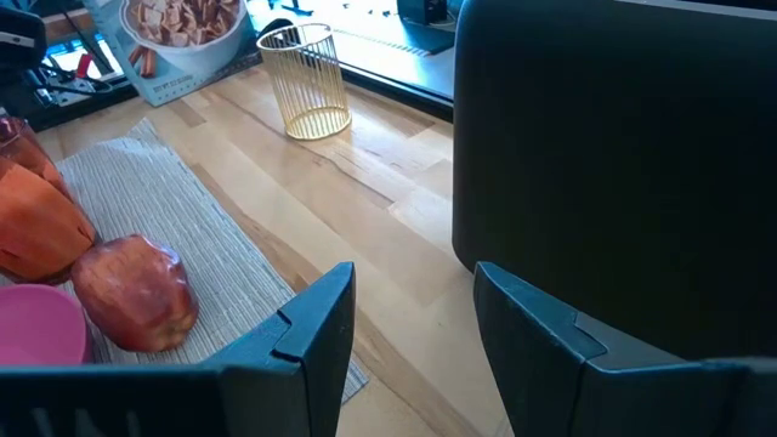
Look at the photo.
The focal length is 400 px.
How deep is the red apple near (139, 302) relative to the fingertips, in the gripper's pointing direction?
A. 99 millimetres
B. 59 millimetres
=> A
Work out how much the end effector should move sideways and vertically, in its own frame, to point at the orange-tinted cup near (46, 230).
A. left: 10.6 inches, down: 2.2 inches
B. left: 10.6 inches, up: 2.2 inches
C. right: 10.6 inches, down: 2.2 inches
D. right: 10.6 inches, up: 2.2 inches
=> A
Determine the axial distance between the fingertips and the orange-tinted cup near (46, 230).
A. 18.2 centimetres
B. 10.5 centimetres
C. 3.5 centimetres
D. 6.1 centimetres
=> A
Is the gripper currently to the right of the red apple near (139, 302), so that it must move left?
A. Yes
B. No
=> A
